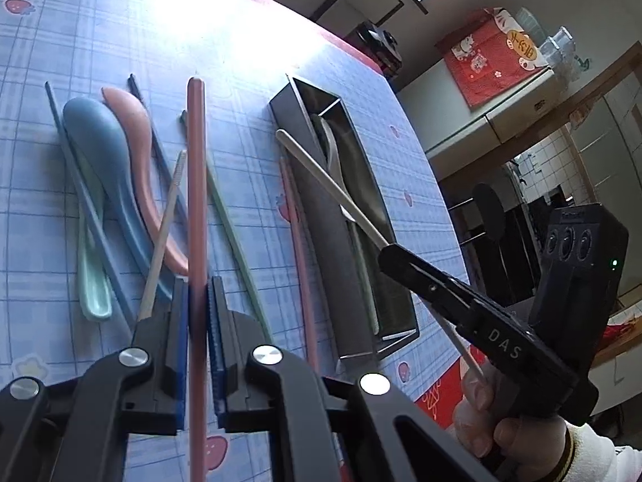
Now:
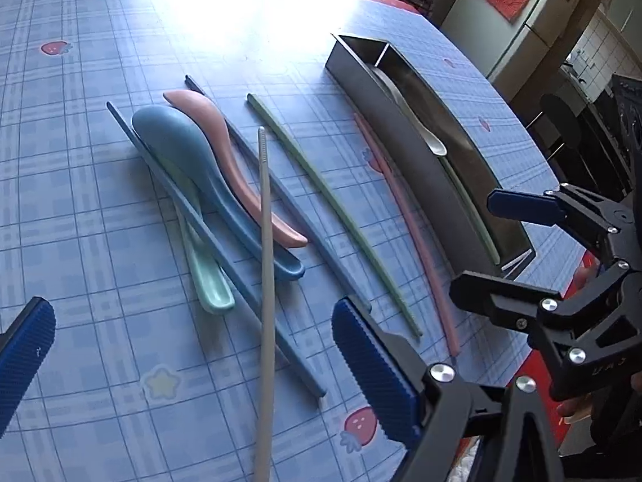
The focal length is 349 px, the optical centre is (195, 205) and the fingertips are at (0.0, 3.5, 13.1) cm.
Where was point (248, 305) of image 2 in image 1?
[124, 317]
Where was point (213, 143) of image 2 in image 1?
[133, 151]
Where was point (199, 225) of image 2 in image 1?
[96, 229]
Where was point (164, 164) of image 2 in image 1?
[80, 160]
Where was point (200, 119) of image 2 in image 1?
[127, 124]
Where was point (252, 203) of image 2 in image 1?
[153, 220]
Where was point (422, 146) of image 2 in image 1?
[336, 206]
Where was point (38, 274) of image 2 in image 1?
out of view
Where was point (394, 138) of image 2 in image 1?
[311, 190]
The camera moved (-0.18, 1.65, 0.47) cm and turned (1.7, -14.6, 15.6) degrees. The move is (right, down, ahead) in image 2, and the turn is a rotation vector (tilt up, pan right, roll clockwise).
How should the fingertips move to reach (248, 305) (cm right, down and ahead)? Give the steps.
Same point in image 1: (124, 317)
Lens distortion: too large to triangulate
Depth by eye ≈ 18.2 cm
Right of the camera ≈ 2.9 cm
Down from the camera ≈ 5.4 cm
Offset = (right, down, depth) - fingertips = (2.9, 5.4, 18.2) - (0.0, 3.5, 13.1) = (2.9, 1.9, 5.1) cm
Is that point where the fingertips would close? no
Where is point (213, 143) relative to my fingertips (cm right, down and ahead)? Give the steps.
Same point in image 1: (133, 151)
Lens distortion: small
Corrected for the turn = (133, 151) rotated by (-1.7, 14.6, -15.6) degrees = (211, 169)
Parallax in y = 169 - 143 = 26 px
Pixels from centre = 169 - 205 = -36 px
Depth = (focal length × move down - pixels from centre × move ahead) / parallax = (349 × 1.65 - (-36) × 0.47) / 26 = (575.85 - (-16.92)) / 26 = 592.77 / 26 = 22.8 cm
Right of the camera = (x - centre x) × depth / focal length = (213 - 195) × 22.8 / 349 = 1.2 cm
Down from the camera = (y - centre y) × depth / focal length = (143 - 205) × 22.8 / 349 = -4.1 cm
Offset = (right, down, depth) - fingertips = (1.2, -4.1, 22.8) - (0.0, 3.5, 13.1) = (1.2, -7.6, 9.7) cm
Is that point where the fingertips would close? no
